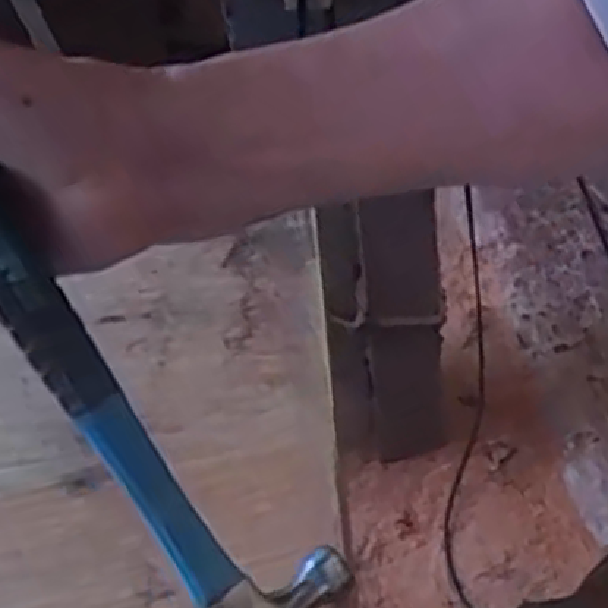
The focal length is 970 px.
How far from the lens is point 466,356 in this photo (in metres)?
1.56

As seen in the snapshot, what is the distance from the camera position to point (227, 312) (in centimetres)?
57.1

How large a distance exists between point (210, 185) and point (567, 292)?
1267mm

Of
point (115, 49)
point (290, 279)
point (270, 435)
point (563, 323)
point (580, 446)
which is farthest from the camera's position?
point (115, 49)

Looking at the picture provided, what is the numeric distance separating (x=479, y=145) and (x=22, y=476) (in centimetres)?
29.3

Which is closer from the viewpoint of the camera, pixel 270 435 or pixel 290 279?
pixel 270 435

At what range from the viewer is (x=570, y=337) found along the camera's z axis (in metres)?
1.49

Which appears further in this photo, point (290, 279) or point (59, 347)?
point (290, 279)

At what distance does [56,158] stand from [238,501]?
0.20 meters

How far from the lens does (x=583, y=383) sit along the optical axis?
4.726ft

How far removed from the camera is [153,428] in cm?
52.5

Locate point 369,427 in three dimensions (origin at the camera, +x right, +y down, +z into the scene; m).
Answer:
(0.102, 0.189, 1.477)

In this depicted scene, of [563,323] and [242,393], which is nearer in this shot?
[242,393]

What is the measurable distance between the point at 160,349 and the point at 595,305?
1.11 meters

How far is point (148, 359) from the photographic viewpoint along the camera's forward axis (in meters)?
0.56

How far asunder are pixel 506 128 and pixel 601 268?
1.26 metres

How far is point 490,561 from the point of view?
1324 millimetres

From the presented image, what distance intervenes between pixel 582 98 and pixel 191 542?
0.800 feet

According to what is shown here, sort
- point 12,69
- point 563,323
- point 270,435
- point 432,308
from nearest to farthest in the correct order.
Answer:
point 12,69
point 270,435
point 432,308
point 563,323

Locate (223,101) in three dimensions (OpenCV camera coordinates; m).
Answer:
(-0.030, -0.077, 0.380)

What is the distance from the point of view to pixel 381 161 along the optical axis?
1.301 ft

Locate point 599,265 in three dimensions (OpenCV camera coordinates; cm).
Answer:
(49.2, -6.3, 157.7)

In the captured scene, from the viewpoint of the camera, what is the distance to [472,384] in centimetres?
148.8
